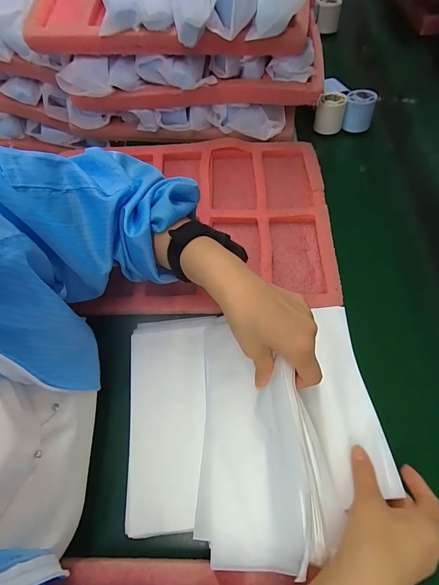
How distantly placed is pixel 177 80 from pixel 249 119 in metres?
0.138

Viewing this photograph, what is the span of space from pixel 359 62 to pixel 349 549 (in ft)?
4.317

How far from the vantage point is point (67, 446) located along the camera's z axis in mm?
283

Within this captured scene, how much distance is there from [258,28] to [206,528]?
2.028 feet

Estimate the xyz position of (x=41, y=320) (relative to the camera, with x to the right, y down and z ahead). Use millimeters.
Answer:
(-152, 24, 268)

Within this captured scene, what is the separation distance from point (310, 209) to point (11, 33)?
55.3 cm

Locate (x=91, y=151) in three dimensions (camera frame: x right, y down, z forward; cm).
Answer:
(-14.1, -15.6, 34.6)

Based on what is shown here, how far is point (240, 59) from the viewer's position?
0.501m

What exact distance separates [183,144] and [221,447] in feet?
1.638

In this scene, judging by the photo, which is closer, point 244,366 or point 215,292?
point 215,292

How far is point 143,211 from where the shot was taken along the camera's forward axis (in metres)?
0.323

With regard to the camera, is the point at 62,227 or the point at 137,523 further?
the point at 137,523

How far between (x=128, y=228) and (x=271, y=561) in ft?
1.107

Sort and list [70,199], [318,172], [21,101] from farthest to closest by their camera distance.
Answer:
[21,101] → [318,172] → [70,199]

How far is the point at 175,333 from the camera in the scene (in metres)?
0.428

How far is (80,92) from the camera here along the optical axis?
51.6 cm

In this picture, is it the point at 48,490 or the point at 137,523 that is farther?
the point at 137,523

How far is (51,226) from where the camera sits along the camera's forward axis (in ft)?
0.915

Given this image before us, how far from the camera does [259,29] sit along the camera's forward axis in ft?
1.459

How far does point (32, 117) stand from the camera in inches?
24.16

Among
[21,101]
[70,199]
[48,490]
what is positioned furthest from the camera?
[21,101]

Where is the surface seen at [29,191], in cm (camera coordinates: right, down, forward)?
(-16.2, -8.6, 26.7)

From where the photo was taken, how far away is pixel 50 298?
273 mm
